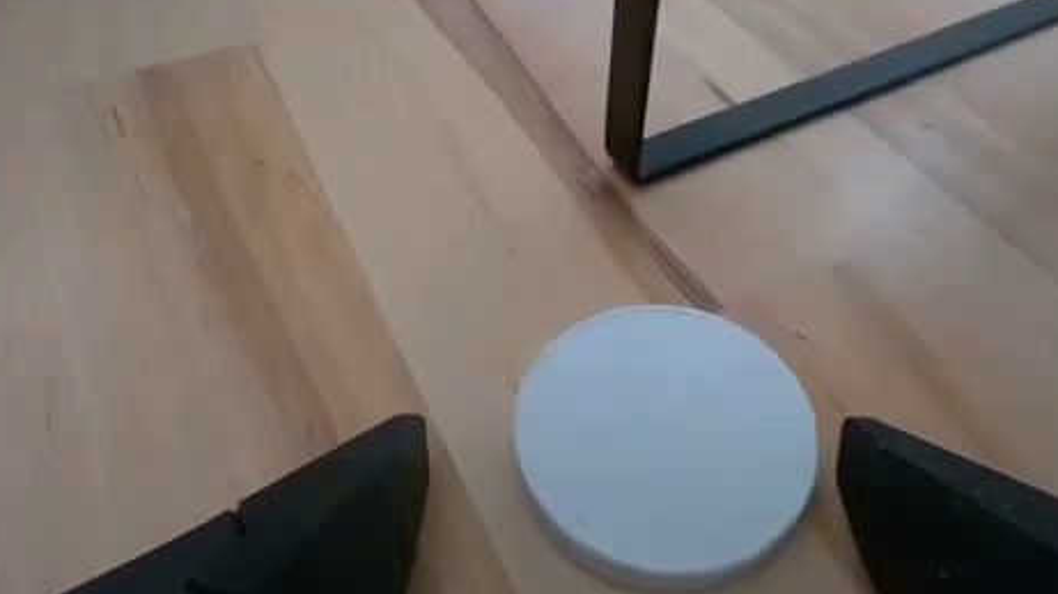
Judging by the image, how wide do you think the white round cap is?
Answer:
45 mm
Say the depth of the white round cap.
Answer:
115 mm
